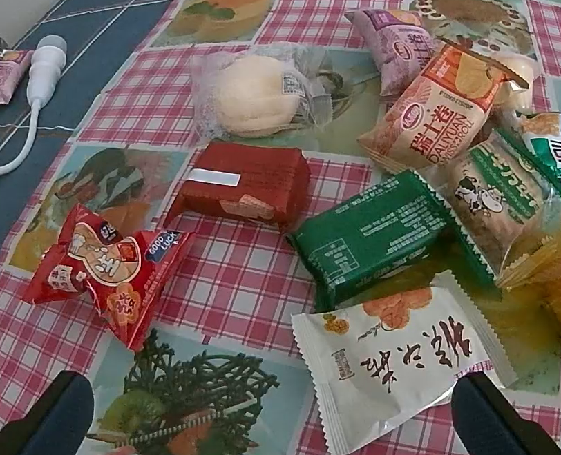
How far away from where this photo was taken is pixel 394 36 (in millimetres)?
257

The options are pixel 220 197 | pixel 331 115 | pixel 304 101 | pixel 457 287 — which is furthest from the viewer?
pixel 331 115

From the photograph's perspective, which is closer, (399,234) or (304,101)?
(399,234)

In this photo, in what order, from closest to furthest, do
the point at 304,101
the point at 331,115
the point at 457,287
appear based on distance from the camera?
the point at 457,287, the point at 304,101, the point at 331,115

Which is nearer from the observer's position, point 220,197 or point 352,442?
point 352,442

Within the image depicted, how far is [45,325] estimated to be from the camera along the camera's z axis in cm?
22.9

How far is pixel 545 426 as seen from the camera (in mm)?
150

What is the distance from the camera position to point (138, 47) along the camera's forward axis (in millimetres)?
388

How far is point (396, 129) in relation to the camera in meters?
0.220

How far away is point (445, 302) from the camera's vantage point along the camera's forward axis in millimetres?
173

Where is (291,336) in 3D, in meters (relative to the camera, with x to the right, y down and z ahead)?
(0.006, 0.052, 0.200)

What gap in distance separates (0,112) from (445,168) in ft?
1.490

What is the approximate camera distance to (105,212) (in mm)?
270

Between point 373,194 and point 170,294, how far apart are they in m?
0.119

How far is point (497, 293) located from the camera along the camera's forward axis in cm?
19.0

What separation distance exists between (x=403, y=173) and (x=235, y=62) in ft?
0.413

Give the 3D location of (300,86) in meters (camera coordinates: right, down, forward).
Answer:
(0.012, -0.085, 0.245)

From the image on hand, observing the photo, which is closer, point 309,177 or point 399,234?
point 399,234

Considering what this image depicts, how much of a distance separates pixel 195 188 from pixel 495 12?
1.011ft

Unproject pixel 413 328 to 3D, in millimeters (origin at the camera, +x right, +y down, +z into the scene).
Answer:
(56, 41, 168)

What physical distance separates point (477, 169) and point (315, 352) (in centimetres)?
11.3

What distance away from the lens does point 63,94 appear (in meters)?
0.373

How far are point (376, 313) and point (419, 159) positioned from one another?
9.0cm
